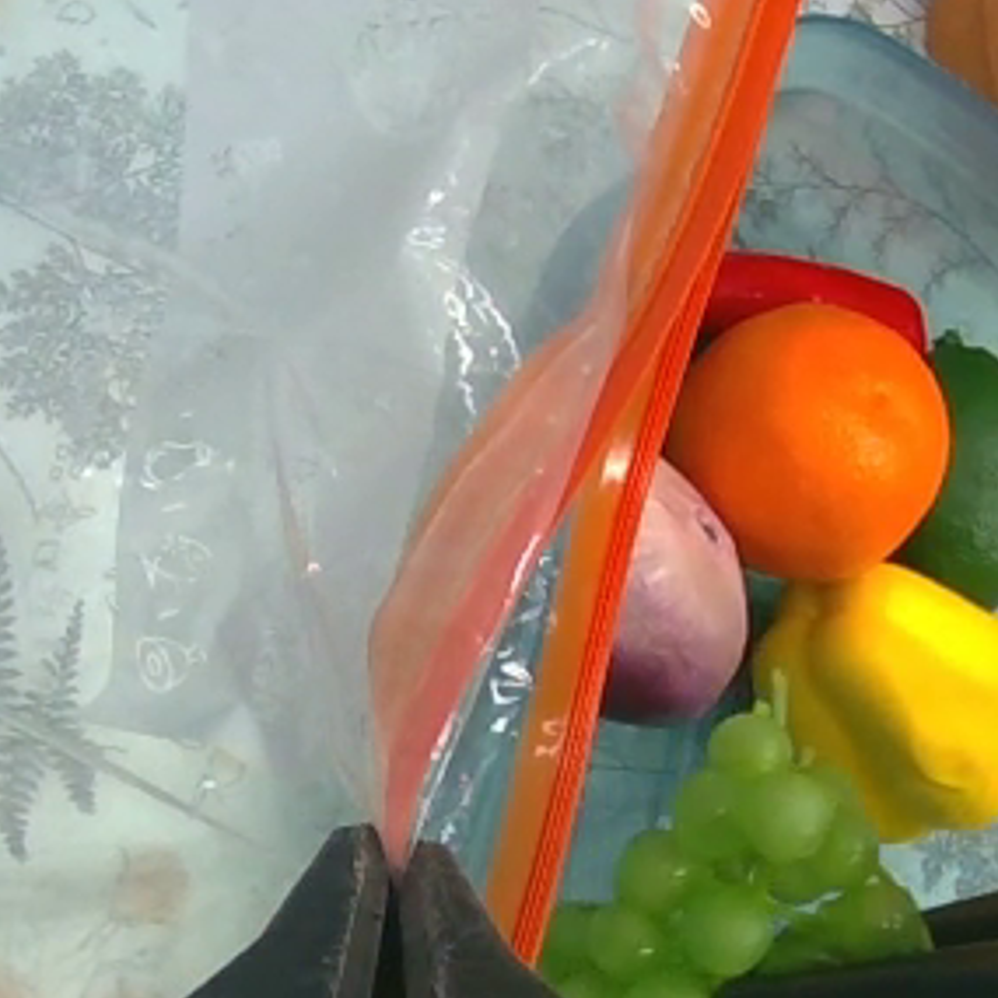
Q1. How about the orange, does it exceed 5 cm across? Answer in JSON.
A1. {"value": true}

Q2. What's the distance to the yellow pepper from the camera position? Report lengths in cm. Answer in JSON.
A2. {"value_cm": 38.6}

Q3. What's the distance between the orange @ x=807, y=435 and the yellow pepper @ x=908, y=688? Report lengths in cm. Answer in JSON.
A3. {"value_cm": 8.6}

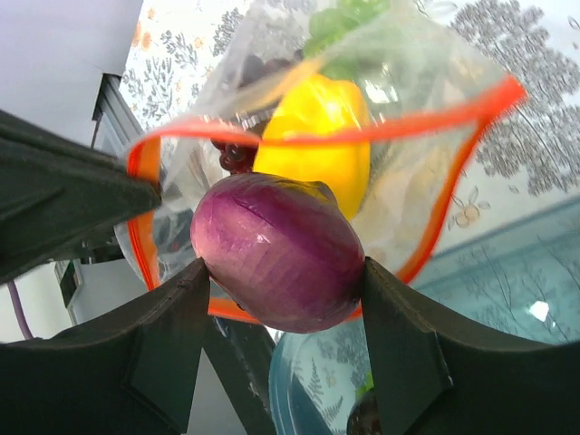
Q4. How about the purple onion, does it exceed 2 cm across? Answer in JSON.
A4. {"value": true}

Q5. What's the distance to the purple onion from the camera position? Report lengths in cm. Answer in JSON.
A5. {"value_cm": 11.9}

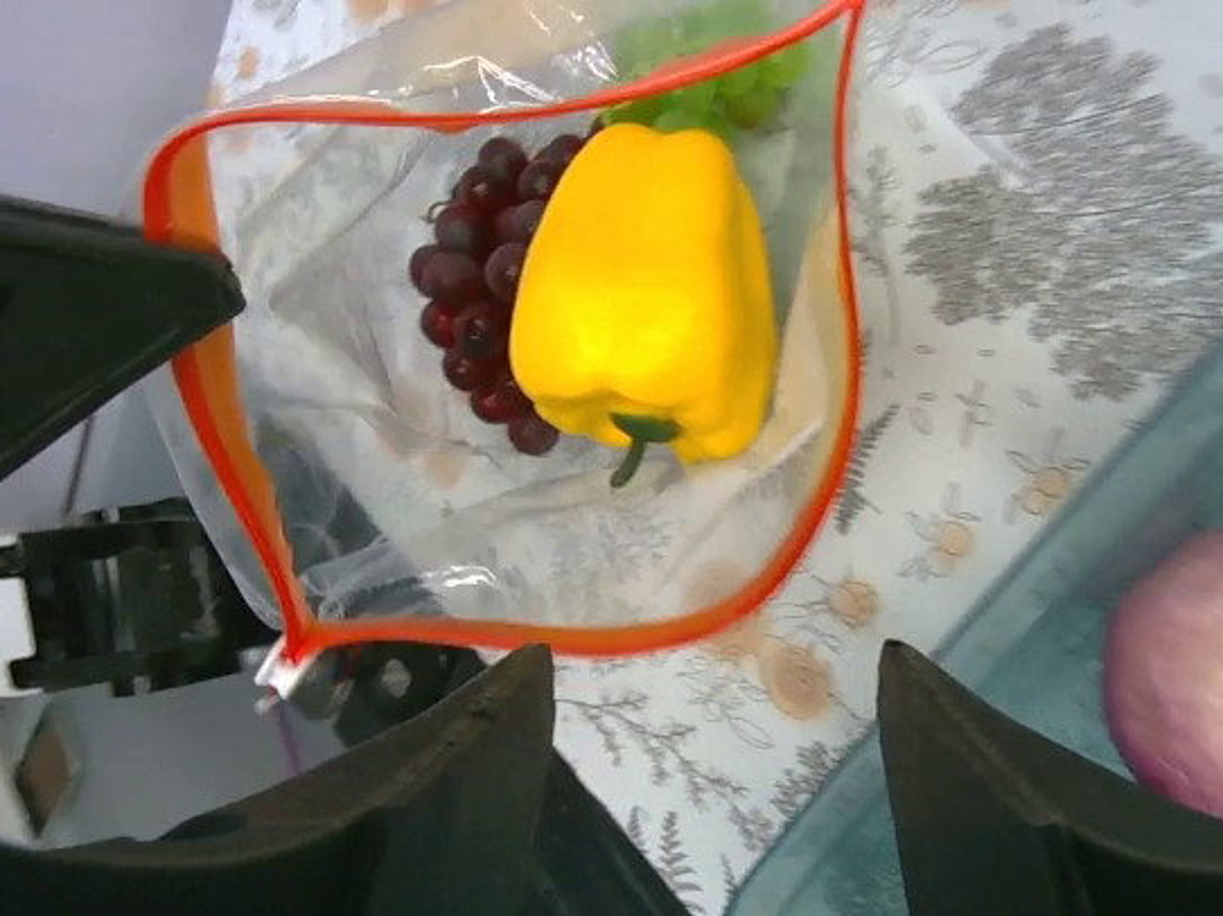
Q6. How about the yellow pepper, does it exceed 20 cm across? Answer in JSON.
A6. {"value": false}

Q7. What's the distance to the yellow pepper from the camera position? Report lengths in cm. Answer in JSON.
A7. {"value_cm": 23.7}

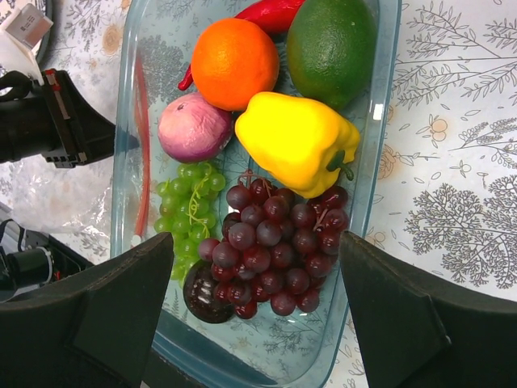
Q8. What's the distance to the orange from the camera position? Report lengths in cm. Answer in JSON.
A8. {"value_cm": 24.7}

